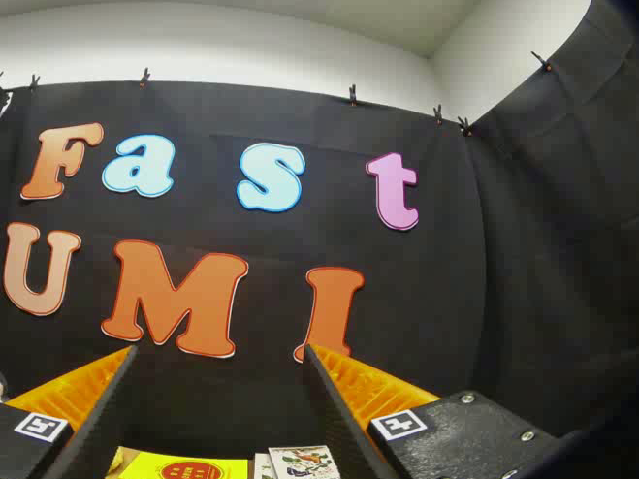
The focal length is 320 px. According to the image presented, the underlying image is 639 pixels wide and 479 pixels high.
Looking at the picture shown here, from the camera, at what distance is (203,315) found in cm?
76.4

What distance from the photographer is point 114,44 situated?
1444 mm

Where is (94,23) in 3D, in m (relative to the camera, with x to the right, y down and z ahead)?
(-1.558, -1.935, 1.418)

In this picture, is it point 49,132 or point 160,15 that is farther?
point 160,15

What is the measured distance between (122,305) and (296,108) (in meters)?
0.941

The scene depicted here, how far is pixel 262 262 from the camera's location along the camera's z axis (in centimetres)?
84.8

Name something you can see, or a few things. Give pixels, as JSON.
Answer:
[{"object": "yellow book", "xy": [184, 475]}]

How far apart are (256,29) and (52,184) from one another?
6.615 feet

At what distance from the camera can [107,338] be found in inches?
26.72

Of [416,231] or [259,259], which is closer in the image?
[259,259]

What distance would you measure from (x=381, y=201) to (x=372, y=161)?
16.5cm

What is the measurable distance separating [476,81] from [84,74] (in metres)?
2.856

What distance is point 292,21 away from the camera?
2030mm

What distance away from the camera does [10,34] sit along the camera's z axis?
1105 millimetres

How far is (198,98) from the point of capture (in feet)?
3.208

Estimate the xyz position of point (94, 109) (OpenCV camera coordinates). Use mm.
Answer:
(-820, -577, 885)

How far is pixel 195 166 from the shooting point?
0.889m
